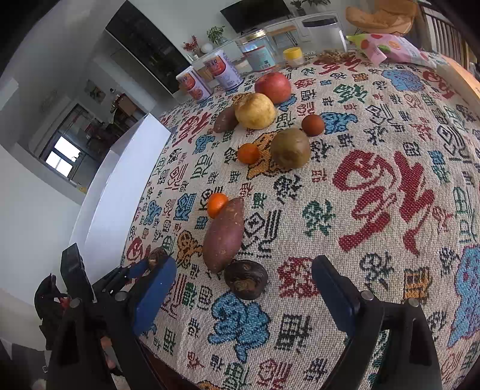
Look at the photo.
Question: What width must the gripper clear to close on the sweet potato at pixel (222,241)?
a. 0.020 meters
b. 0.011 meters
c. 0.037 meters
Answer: c

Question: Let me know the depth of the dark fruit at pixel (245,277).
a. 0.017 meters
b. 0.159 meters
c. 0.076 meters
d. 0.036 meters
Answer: b

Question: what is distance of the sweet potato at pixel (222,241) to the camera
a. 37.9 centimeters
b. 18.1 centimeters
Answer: b

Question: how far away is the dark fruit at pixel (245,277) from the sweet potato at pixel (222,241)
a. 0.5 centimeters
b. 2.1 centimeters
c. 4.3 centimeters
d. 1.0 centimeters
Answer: c

